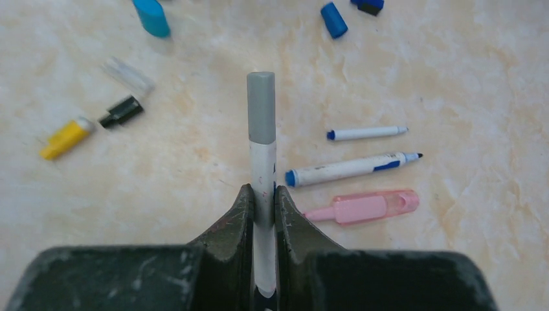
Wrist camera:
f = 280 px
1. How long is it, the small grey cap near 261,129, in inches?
1.2 in
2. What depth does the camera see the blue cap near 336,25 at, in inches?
10.6 in
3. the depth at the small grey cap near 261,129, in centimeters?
12.2 cm
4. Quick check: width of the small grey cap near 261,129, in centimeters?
1.1 cm
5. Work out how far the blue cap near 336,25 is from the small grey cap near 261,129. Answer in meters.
0.198 m
